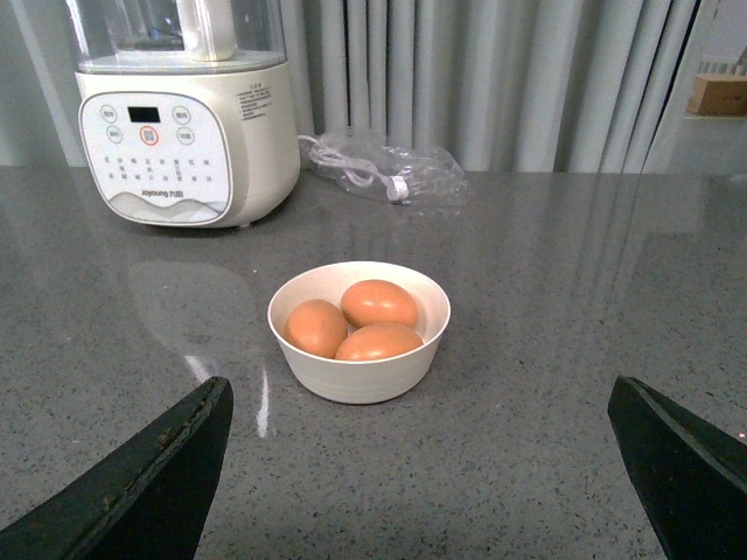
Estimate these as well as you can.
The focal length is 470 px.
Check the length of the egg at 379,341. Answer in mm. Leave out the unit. 49
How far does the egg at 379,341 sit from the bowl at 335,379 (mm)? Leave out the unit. 34
